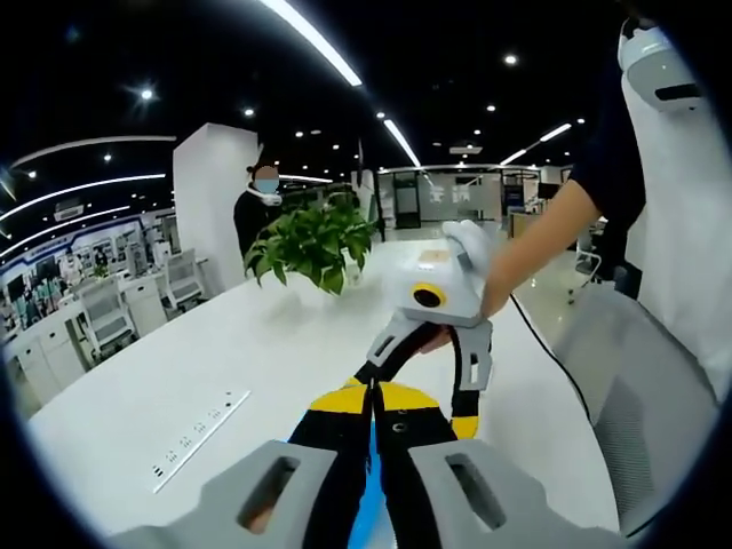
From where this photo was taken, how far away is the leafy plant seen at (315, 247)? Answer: 0.63 m.
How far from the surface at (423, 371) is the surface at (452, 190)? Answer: It's about 5.57 m.
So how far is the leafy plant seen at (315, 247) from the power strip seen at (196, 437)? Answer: Close to 0.53 m.
